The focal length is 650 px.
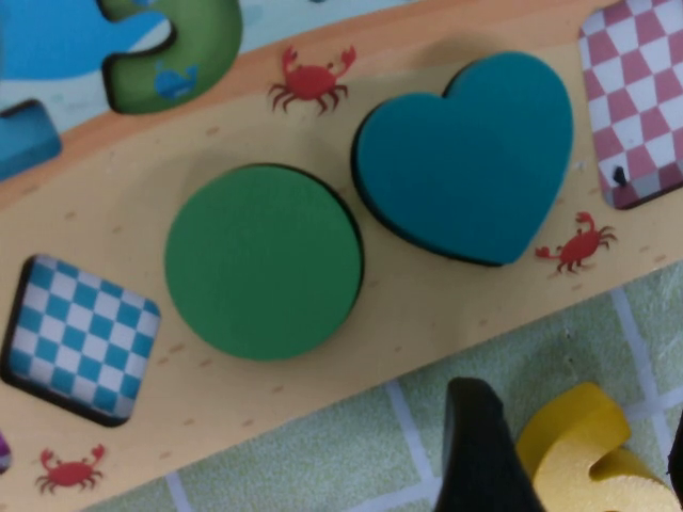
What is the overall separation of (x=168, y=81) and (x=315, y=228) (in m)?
0.036

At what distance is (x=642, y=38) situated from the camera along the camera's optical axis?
11.8cm

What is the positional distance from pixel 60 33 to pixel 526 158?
0.082 meters

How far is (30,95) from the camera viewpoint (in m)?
0.111

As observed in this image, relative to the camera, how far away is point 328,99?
4.47 inches

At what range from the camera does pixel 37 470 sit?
0.121m

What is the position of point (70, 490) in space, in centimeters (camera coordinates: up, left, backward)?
(-4.3, 5.1, -12.2)

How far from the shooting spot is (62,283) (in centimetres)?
11.7

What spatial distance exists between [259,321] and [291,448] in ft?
0.113

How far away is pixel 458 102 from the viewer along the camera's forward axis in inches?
4.31

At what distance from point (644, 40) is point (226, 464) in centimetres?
11.3

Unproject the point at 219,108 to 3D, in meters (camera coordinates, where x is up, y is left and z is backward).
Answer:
(0.027, 0.021, -0.113)

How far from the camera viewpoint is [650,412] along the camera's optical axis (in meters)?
0.135

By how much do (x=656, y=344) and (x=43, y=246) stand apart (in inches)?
4.68

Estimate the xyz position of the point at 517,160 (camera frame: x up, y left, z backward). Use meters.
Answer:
(0.018, -0.030, -0.112)

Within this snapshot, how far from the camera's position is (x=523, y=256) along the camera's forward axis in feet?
0.395

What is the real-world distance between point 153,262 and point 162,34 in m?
0.039

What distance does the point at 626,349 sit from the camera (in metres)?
0.132
